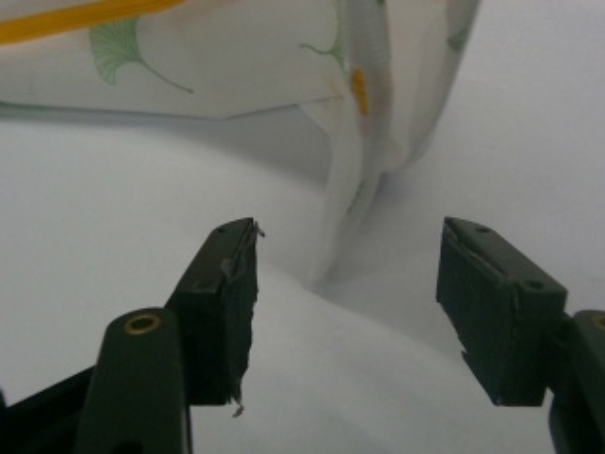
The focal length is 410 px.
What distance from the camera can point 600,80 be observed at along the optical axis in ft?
0.653

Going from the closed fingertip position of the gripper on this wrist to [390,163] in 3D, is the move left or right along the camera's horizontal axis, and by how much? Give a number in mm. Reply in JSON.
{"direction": "right", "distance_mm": 30}

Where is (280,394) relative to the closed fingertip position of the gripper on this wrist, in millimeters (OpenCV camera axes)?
(-20, 57, 43)

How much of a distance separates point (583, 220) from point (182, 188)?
18.9cm

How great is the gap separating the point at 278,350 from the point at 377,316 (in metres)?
0.041

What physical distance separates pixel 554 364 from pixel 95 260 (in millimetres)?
204

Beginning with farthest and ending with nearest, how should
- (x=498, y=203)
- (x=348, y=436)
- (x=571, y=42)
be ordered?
1. (x=571, y=42)
2. (x=498, y=203)
3. (x=348, y=436)

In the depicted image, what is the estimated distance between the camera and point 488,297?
77mm

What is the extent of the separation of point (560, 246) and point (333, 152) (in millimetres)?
110

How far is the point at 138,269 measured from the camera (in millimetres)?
201

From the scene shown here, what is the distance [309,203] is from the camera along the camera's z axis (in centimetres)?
19.8

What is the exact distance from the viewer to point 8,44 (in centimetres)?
24.6

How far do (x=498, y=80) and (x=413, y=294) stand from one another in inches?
5.11

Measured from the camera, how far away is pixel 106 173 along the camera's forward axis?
241mm

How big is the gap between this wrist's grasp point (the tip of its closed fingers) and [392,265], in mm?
66

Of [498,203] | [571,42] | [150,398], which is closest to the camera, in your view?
[150,398]

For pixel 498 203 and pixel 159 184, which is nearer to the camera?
pixel 498 203

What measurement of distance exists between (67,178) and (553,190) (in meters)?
0.258

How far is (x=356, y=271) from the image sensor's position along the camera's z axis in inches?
6.86

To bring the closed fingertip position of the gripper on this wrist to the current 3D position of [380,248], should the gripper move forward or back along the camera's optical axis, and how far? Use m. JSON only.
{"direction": "forward", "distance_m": 0.065}

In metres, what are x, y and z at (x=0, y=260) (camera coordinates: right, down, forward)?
(-0.161, 0.018, 0.223)

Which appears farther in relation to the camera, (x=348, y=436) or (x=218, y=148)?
(x=218, y=148)

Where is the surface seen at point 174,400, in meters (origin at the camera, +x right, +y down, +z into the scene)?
(-0.017, 0.023, 0.054)

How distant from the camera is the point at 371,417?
0.476 feet

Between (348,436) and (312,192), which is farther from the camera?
(312,192)

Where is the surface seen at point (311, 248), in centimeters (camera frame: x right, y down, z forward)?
(0.4, 1.0, 18.5)

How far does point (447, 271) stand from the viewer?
9.5cm
